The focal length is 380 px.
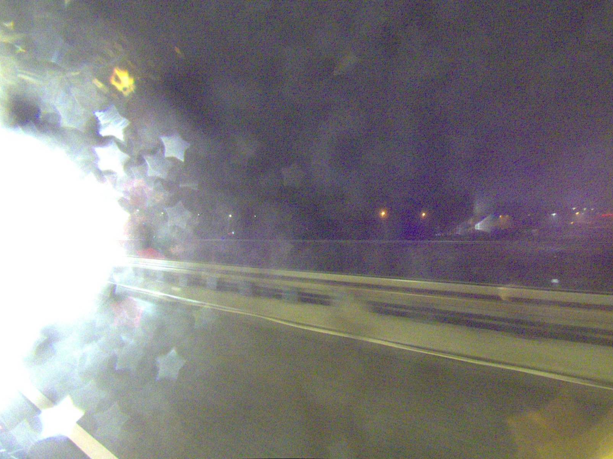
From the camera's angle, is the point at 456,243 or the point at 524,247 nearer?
the point at 524,247

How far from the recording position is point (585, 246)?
6.84 metres

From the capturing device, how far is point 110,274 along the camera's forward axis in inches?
542

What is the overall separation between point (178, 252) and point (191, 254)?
44.5 inches

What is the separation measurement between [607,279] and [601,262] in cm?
31

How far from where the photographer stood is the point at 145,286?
35.2 ft

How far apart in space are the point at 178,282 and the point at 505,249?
8.39m

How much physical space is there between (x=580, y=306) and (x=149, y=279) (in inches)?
437

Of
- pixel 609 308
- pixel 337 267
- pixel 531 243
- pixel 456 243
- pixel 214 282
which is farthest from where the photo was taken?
pixel 337 267

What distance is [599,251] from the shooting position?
675cm

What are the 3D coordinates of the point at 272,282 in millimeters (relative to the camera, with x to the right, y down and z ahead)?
(-687, 1017, 7517)

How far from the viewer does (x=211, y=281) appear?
10.9m

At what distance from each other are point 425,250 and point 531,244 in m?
2.00

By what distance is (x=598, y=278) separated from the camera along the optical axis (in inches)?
266

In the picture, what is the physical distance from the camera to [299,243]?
36.3ft

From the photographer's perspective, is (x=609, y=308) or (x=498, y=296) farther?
(x=498, y=296)

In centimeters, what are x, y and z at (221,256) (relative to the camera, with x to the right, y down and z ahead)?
(-308, 93, 1359)

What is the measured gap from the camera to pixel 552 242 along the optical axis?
280 inches

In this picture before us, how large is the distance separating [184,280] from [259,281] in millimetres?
3316

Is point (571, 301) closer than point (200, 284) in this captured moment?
Yes

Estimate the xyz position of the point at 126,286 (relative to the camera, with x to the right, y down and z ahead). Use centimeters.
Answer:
(-542, 165, 1119)

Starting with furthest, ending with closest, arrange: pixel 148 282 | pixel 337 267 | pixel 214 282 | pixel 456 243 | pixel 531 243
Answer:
pixel 148 282 > pixel 337 267 > pixel 214 282 > pixel 456 243 > pixel 531 243

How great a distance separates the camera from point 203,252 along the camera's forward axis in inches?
570
